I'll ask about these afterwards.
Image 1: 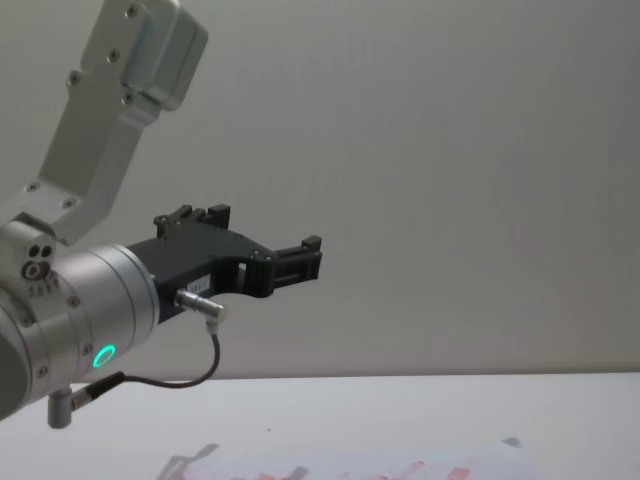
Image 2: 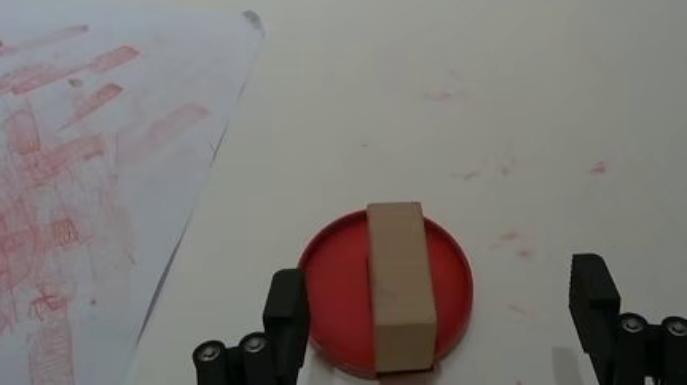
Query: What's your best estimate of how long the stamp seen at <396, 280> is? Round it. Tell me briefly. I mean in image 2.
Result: The object referred to as the stamp seen at <396, 280> is roughly 6 cm long.
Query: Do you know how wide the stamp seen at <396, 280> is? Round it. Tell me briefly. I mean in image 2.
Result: The span of the stamp seen at <396, 280> from edge to edge is 2 cm.
